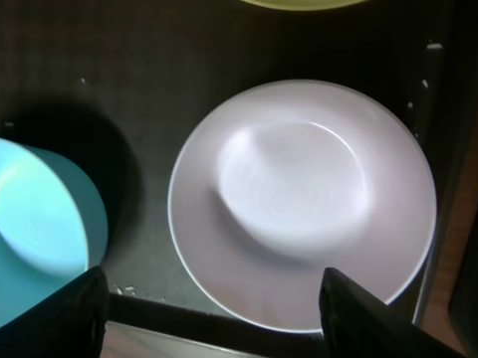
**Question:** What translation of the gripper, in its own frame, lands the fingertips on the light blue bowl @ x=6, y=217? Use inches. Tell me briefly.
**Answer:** Go 5.8 inches left, 2.0 inches down and 4.9 inches forward.

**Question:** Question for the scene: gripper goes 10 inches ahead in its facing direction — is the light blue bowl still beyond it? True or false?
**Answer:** false

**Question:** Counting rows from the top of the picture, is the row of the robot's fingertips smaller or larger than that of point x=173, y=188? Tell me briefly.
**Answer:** The row number is larger for the robot's fingertips.

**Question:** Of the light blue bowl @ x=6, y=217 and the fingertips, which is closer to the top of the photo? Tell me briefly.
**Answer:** The light blue bowl @ x=6, y=217 is nearer the top of the photo than the fingertips.

